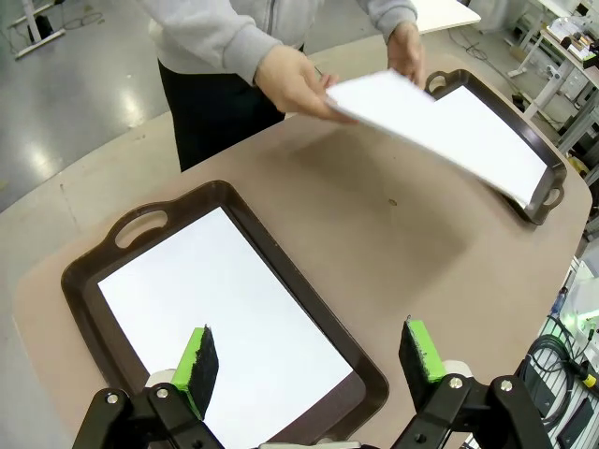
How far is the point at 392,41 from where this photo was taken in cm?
49.1

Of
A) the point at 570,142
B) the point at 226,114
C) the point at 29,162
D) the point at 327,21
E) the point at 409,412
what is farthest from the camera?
the point at 327,21

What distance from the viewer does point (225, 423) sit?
14.20 inches

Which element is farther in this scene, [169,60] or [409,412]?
[169,60]

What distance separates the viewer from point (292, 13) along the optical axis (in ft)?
1.709

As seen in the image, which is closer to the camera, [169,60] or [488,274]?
[488,274]

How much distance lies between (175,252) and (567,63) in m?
2.226

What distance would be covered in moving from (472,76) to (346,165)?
50.7 cm

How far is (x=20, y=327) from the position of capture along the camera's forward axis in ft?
1.189

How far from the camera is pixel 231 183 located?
518 mm

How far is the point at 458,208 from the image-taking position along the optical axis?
0.565 meters

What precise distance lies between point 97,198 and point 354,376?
1.503m

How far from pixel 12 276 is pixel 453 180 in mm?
1785

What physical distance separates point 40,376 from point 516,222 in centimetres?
85.6

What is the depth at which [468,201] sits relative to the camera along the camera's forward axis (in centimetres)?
57.6

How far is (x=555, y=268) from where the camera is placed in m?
0.543

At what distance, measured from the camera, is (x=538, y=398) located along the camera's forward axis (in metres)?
0.546

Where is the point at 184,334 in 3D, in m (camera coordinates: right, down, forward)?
(-0.144, 0.136, 0.404)

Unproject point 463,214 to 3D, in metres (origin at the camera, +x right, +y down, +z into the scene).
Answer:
(0.300, -0.025, 0.560)

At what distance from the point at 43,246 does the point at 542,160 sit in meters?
1.930

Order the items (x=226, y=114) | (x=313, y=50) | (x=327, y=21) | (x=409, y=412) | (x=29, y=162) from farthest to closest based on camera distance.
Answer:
(x=327, y=21) → (x=313, y=50) → (x=29, y=162) → (x=226, y=114) → (x=409, y=412)

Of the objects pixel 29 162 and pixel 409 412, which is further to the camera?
pixel 29 162

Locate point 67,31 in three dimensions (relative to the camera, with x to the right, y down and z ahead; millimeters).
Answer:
(-1933, -1662, 2019)
